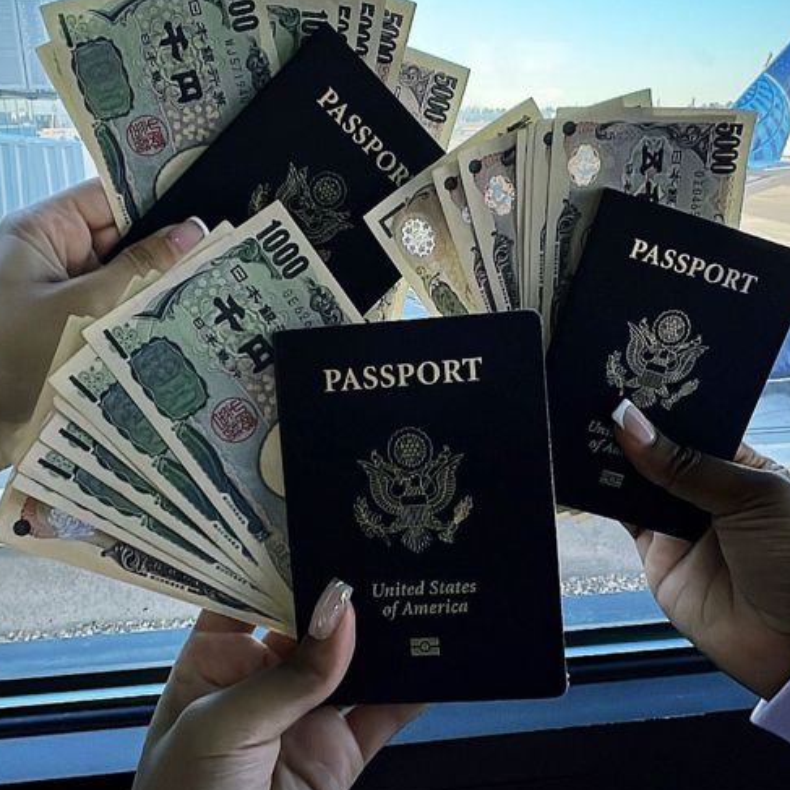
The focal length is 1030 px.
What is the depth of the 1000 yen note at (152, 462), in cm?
34.1
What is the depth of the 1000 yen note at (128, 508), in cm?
34.4
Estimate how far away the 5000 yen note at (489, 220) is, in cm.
34.7
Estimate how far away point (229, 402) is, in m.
0.340
